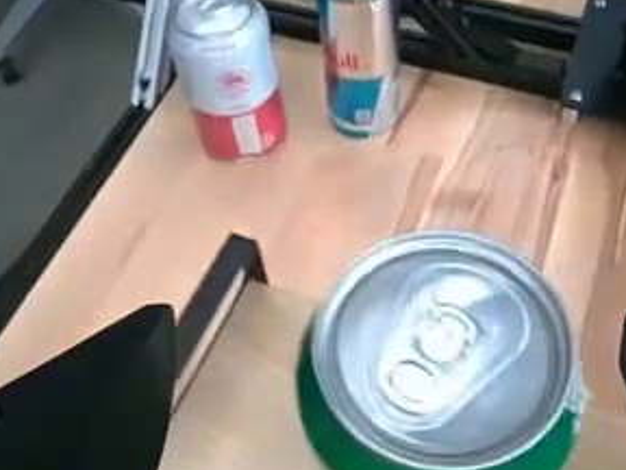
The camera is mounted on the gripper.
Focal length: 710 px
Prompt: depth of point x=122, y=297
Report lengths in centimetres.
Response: 47

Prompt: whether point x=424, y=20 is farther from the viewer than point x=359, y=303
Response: yes

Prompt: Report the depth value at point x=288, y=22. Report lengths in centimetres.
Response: 59

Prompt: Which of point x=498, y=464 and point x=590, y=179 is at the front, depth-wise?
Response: point x=498, y=464

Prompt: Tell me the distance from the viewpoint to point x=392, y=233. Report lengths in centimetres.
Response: 48

